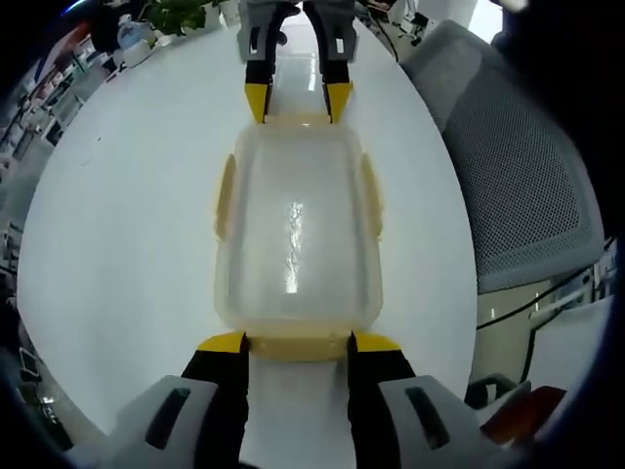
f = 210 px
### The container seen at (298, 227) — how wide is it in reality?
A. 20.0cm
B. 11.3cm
B

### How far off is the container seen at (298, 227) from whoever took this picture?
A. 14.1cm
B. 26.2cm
A

